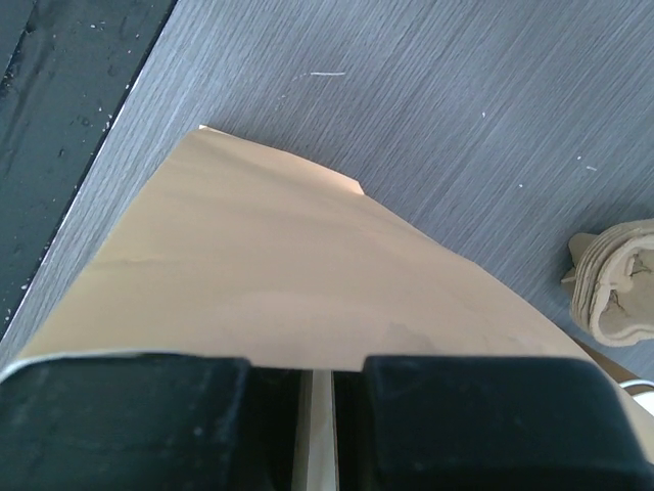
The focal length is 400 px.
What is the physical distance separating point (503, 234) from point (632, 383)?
153 mm

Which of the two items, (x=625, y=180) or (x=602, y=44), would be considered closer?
(x=602, y=44)

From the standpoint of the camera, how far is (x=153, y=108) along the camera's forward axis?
26.4 centimetres

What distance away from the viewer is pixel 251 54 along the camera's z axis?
0.262 metres

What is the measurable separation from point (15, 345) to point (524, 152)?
43.2cm

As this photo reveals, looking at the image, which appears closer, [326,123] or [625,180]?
[326,123]

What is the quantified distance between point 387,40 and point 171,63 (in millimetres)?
145

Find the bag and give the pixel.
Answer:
(276, 266)

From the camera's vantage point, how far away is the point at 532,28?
0.288 metres

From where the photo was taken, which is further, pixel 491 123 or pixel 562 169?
pixel 562 169

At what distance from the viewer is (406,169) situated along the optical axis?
1.025 feet

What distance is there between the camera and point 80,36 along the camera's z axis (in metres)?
0.240

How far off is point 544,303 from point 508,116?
0.629ft

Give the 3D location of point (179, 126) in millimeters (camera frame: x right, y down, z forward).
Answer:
(-101, -81, 271)

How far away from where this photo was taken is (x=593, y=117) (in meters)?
0.324

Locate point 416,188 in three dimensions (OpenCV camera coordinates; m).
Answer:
(0.070, -0.045, 0.320)

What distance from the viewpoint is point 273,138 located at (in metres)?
0.285

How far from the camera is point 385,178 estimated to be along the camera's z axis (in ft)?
1.024
